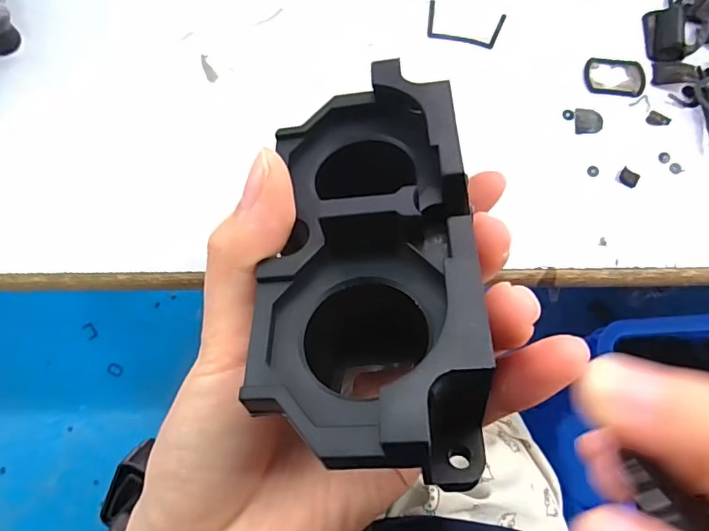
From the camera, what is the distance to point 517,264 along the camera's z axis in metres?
0.189

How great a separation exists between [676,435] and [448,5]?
0.192 m

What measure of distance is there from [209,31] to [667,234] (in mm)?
200

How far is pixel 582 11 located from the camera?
21.2cm

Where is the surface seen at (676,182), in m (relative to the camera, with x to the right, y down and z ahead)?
(0.127, -0.033, 0.196)

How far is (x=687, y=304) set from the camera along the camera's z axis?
2.985 feet

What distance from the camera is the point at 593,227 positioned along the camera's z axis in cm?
19.2

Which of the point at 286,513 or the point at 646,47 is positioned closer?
the point at 286,513

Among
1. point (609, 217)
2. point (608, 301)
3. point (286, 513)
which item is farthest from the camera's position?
point (608, 301)

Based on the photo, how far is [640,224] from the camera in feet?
0.632

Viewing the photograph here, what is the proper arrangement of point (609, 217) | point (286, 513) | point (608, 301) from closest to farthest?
point (286, 513), point (609, 217), point (608, 301)

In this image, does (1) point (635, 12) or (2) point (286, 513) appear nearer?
(2) point (286, 513)

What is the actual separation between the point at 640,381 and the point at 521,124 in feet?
0.473

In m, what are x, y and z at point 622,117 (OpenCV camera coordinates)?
(0.108, -0.060, 0.202)

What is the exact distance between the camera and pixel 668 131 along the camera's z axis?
0.201 meters

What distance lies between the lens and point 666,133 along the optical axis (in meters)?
0.200

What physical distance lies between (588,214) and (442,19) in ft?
0.330

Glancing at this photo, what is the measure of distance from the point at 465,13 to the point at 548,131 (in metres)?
0.062

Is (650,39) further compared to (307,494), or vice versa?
(650,39)

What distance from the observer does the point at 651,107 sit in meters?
0.202

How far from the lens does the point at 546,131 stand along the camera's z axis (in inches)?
7.92

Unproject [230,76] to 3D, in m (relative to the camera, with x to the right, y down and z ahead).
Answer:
(-0.050, -0.076, 0.205)

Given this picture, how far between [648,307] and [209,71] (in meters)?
0.953
